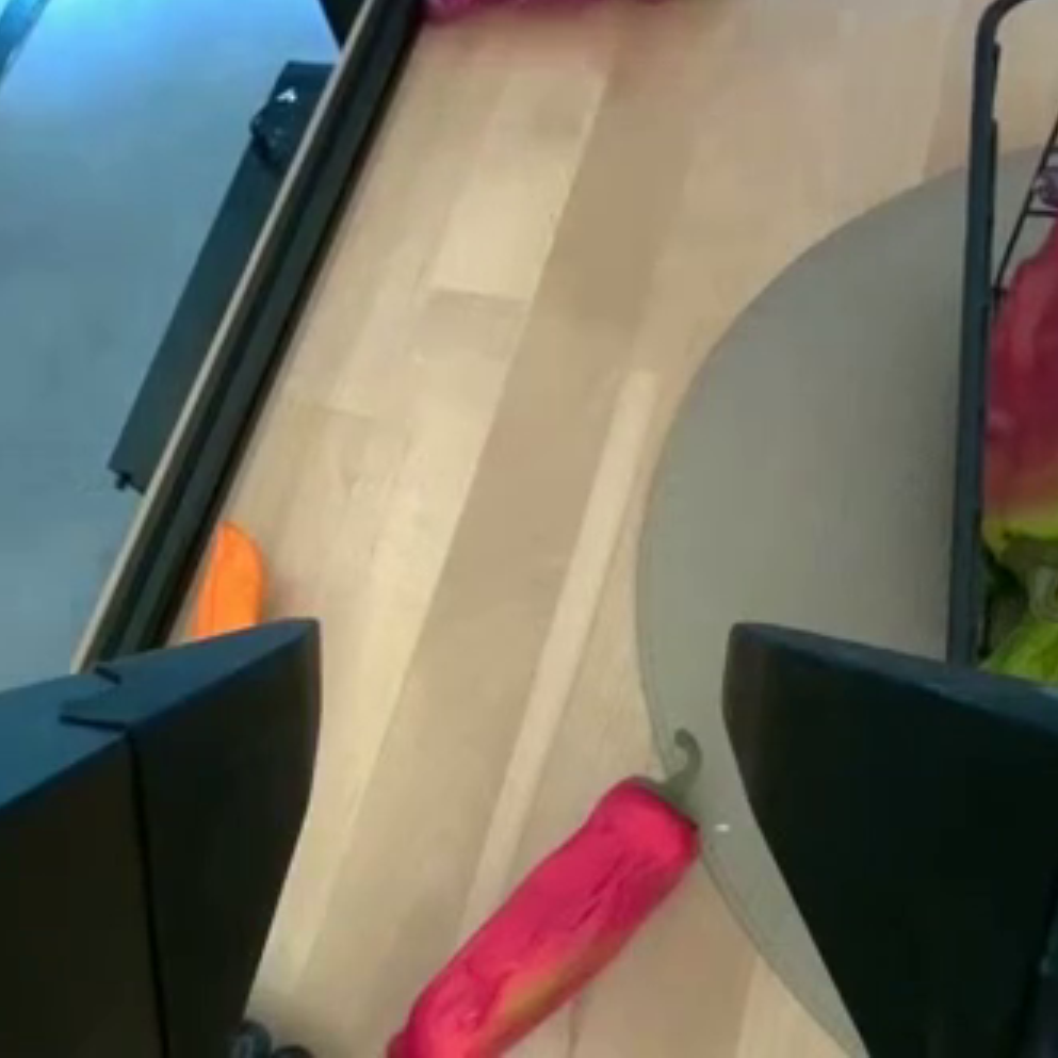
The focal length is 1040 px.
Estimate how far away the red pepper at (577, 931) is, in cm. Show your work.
Physical size ≈ 3.3 cm
Edge pixels: (525, 882), (606, 959)
Apparent size = √((606 - 525)² + (959 - 882)²) = 112 px
Depth = focal length × physical size / apparent size = 1040 × 3.3 / 112 = 30.6 cm
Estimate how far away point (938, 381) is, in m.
0.386
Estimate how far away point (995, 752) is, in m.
0.068
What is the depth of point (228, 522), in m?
0.433
